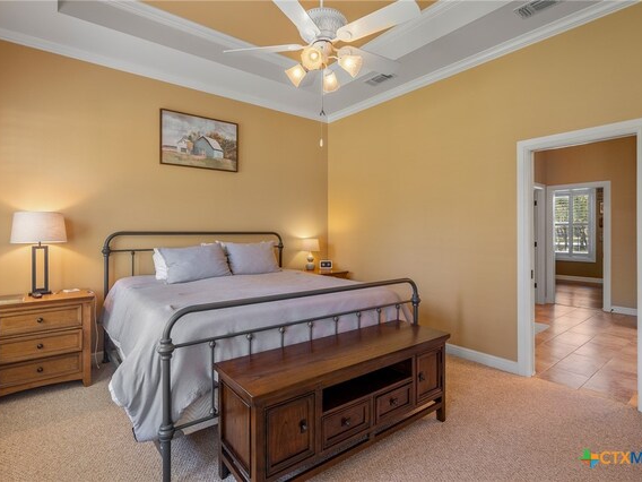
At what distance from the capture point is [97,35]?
3.16m

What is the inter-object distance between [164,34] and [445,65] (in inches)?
114

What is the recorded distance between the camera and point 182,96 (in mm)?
4075

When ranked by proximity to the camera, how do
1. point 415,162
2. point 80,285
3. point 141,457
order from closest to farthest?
point 141,457
point 80,285
point 415,162

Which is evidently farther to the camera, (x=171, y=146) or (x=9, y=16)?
(x=171, y=146)

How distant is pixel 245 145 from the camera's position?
15.3ft

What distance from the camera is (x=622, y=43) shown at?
274 cm

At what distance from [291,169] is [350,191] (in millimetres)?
974

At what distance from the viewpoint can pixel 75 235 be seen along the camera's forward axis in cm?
342

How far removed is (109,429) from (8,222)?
2185mm

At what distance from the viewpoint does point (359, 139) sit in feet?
16.5

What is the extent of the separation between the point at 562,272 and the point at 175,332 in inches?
401

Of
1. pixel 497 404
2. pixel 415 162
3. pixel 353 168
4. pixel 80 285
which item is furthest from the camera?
pixel 353 168

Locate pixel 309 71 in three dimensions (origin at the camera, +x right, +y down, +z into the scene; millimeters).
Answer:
(-96, -1330, 2670)

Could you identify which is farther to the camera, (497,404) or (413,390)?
(497,404)

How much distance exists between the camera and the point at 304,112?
5.25m

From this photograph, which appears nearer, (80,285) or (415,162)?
(80,285)

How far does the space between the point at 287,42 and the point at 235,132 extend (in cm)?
141

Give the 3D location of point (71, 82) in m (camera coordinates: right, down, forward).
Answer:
(-2.52, -1.61, 3.38)

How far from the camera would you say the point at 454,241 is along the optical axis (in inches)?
152

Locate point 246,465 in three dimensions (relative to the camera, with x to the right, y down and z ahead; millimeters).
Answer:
(-366, 1105, 1667)

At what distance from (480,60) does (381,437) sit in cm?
364

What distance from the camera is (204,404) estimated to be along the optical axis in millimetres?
1970
